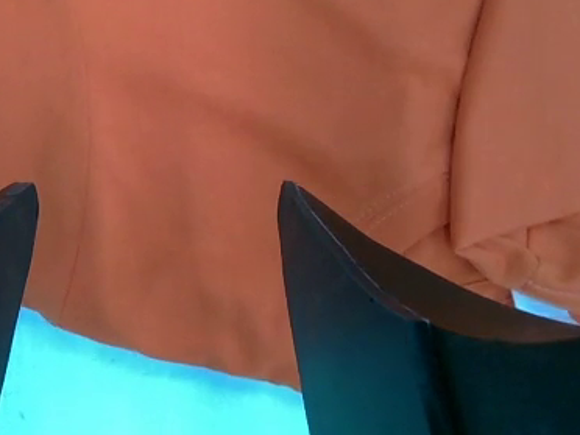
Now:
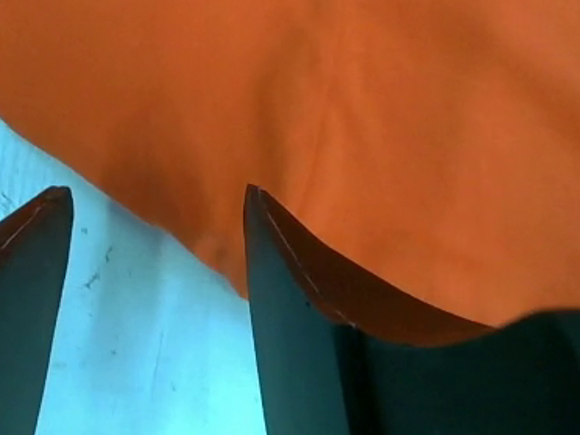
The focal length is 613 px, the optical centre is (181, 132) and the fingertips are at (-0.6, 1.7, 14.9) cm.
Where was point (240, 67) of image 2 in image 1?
[21, 152]
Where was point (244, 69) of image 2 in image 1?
[23, 152]
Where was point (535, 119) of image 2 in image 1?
[252, 146]
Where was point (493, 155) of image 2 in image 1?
[227, 179]
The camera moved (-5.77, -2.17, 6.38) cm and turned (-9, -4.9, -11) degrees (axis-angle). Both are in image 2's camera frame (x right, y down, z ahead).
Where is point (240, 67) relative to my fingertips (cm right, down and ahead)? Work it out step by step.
In image 1: (21, 152)
Lens distortion: small
Without the rotation = (21, 152) rotated by (9, 4.9, 11) degrees = (83, 31)
Disparity in x = 83 − 240 = -157 px
Pixels from centre = 83 − 181 = -98 px
Depth = (focal length × move right − pixels from centre × move ahead) / disparity = (613 × (-5.77) − (-98) × 6.38) / (-157) = (-3537.01 − (-625.24)) / (-157) = -2911.77 / (-157) = 18.5 cm
Right of the camera = (x − centre x) × depth / focal length = (240 − 181) × 18.5 / 613 = 1.8 cm
Down from the camera = (y − centre y) × depth / focal length = (67 − 132) × 18.5 / 613 = -2.0 cm
Offset = (right, down, depth) − fingertips = (1.8, -2.0, 18.5) − (-0.6, 1.7, 14.9) = (2.4, -3.7, 3.6) cm
Between the fingers? no
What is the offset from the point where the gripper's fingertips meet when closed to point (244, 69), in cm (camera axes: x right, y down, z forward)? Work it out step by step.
In image 1: (23, 152)
Lens distortion: small
Without the rotation = (23, 152) rotated by (9, 4.9, 11) degrees = (85, 31)
Disparity in x = 85 − 244 = -159 px
Pixels from centre = 85 − 181 = -96 px
Depth = (focal length × move right − pixels from centre × move ahead) / disparity = (613 × (-5.77) − (-96) × 6.38) / (-159) = (-3537.01 − (-612.48)) / (-159) = -2924.53 / (-159) = 18.4 cm
Right of the camera = (x − centre x) × depth / focal length = (244 − 181) × 18.4 / 613 = 1.9 cm
Down from the camera = (y − centre y) × depth / focal length = (69 − 132) × 18.4 / 613 = -1.9 cm
Offset = (right, down, depth) − fingertips = (1.9, -1.9, 18.4) − (-0.6, 1.7, 14.9) = (2.5, -3.6, 3.5) cm
Between the fingers? no
